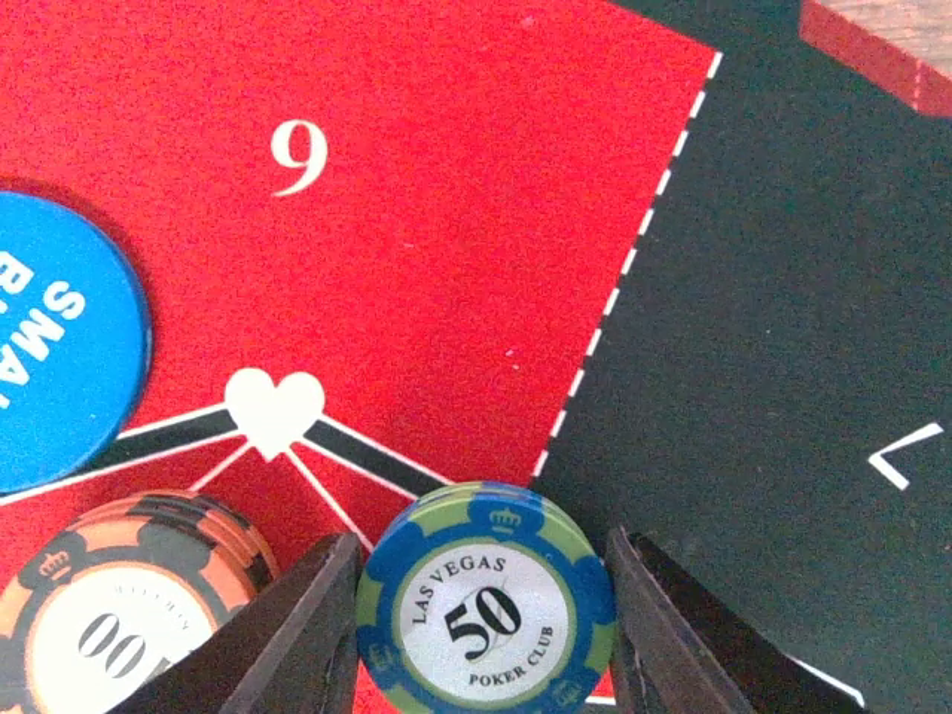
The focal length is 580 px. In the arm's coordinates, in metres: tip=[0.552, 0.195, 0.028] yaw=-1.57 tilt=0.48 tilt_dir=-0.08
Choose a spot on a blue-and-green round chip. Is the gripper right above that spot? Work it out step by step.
Blue-and-green round chip: pixel (487, 601)
Going straight down, the gripper lands at: (482, 566)
Gap right in the picture ≈ 0.000 m
Gap up in the picture ≈ -0.003 m
Picture right, in the arm's axes = (cos(yaw), sin(yaw)) = (cos(-1.57), sin(-1.57)) = (0.001, -1.000)
Picture up, in the arm's axes = (-sin(yaw), cos(yaw)) = (1.000, 0.001)
Move = gap right · picture right + gap up · picture up = 0.000 · (0.001, -1.000) + (-0.003) · (1.000, 0.001) = (-0.003, 0.000) m
New position = tip + move = (0.552, 0.195) + (-0.003, 0.000) = (0.549, 0.195) m
Length of the move = √((-0.003)² + 0.000²) = 0.003 m
Lined up (within 0.02 m)? 0.003 < 0.02, so yes
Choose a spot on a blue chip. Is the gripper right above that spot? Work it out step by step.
Blue chip: pixel (75, 313)
Going straight down, the gripper lands at: (482, 566)
Gap right in the picture ≈ -0.067 m
Gap up in the picture ≈ 0.042 m
Picture right, in the arm's axes = (cos(yaw), sin(yaw)) = (cos(-1.57), sin(-1.57)) = (0.001, -1.000)
Picture up, in the arm's axes = (-sin(yaw), cos(yaw)) = (1.000, 0.001)
Move = gap right · picture right + gap up · picture up = -0.067 · (0.001, -1.000) + 0.042 · (1.000, 0.001) = (0.042, 0.067) m
New position = tip + move = (0.552, 0.195) + (0.042, 0.067) = (0.594, 0.262) m
Length of the move = √(0.042² + 0.067²) = 0.079 m
Lined up (within 0.02 m)? 0.079 ≥ 0.02, so no
